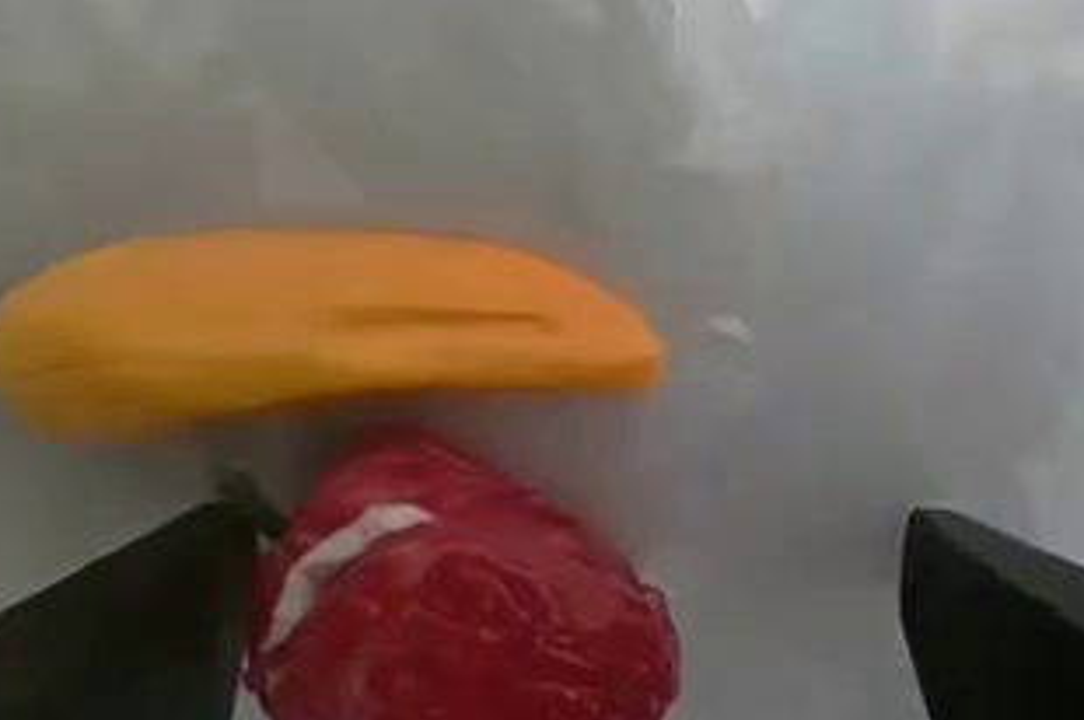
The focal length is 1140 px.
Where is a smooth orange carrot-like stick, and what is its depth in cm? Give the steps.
Position in the image: (291, 326)
Endpoints: (307, 228), (323, 406)
Size in pixels = √((323 − 307)² + (406 − 228)²) = 179 px
Physical size ≈ 1.5 cm
Depth = focal length × physical size ÷ size in pixels = 1140 × 1.5 ÷ 179 = 9.6 cm
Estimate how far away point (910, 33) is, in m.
0.10
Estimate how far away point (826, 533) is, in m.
0.11
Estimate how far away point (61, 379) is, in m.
0.09
